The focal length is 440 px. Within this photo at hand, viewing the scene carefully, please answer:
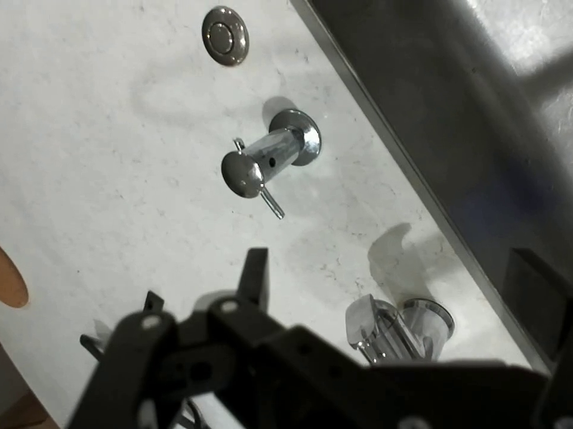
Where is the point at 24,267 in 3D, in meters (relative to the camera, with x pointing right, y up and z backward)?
(-0.470, -0.095, -0.807)

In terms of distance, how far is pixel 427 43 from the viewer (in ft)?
1.437

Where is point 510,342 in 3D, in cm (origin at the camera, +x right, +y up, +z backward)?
(18.9, -10.8, -36.2)

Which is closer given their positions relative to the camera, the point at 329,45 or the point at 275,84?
the point at 329,45

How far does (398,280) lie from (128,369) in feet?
1.078

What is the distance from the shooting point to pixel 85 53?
46.0 cm

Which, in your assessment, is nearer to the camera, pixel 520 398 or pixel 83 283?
pixel 520 398

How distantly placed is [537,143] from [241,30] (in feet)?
1.118

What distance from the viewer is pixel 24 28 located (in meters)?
0.491

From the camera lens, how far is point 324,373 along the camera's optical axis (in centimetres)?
8.4

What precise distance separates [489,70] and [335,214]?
0.238m

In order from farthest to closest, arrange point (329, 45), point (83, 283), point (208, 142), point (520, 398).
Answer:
1. point (83, 283)
2. point (208, 142)
3. point (329, 45)
4. point (520, 398)

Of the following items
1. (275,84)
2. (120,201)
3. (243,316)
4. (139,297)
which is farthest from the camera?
(139,297)

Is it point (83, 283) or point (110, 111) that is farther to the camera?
point (83, 283)

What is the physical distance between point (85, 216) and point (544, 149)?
0.583 metres

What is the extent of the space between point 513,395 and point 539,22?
470mm

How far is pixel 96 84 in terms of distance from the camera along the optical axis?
1.557ft

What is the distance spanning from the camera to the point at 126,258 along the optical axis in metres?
0.612

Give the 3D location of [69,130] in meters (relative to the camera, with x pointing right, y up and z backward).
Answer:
(-0.262, 0.101, -0.540)

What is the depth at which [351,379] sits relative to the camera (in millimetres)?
82

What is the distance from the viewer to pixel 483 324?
1.204 feet

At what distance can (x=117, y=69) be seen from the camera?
44.7 cm

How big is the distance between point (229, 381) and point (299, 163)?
0.922 feet
